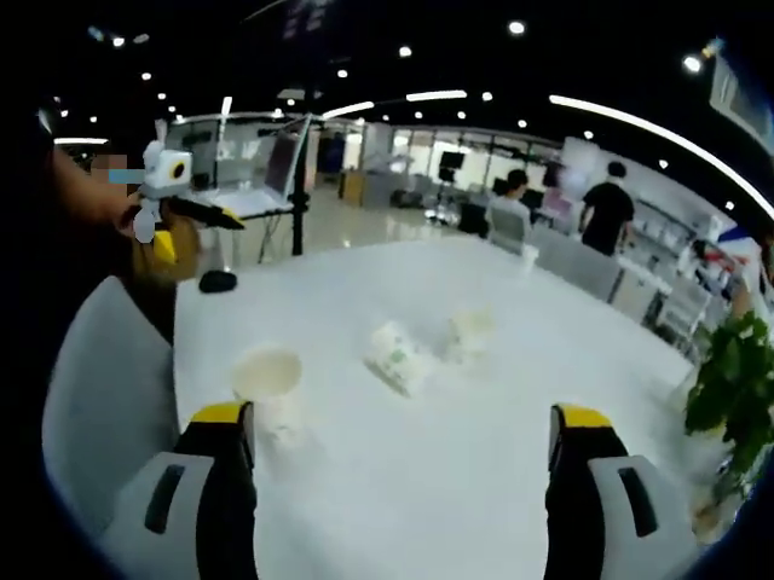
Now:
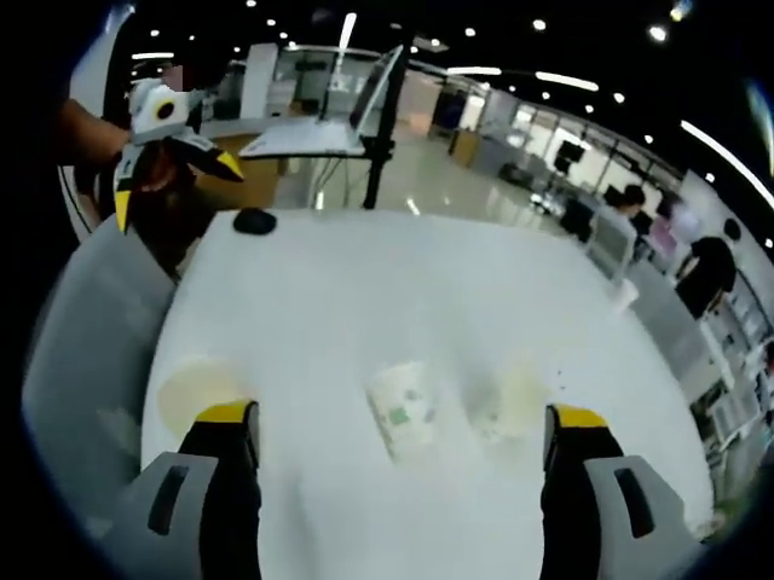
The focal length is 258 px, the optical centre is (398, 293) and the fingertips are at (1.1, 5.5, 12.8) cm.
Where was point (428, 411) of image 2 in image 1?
[415, 346]
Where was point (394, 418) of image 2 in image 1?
[395, 358]
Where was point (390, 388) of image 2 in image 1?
[383, 343]
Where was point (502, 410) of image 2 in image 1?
[462, 334]
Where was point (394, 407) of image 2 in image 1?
[392, 351]
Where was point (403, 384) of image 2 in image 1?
[391, 336]
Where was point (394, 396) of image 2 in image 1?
[388, 345]
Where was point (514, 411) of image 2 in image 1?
[471, 332]
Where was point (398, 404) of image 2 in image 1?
[393, 348]
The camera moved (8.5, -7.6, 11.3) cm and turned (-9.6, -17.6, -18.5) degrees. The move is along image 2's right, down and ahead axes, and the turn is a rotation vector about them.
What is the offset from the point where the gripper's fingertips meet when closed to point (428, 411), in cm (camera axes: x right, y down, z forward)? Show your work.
In image 1: (415, 346)
Lens distortion: too large to triangulate
Depth ≈ 23.5 cm
Right of the camera ≈ 3.0 cm
Down from the camera ≈ 11.6 cm
From the fingertips = (right, down, depth) - fingertips = (3.0, 11.6, 23.5) - (1.1, 5.5, 12.8) = (1.9, 6.1, 10.7) cm
Between the fingers? no
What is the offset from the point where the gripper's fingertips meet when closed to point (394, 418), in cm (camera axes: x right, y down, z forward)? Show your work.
In image 1: (395, 358)
Lens distortion: too large to triangulate
Depth ≈ 23.0 cm
Right of the camera ≈ -0.3 cm
Down from the camera ≈ 12.2 cm
From the fingertips = (right, down, depth) - fingertips = (-0.3, 12.2, 23.0) - (1.1, 5.5, 12.8) = (-1.4, 6.7, 10.2) cm
Between the fingers? no
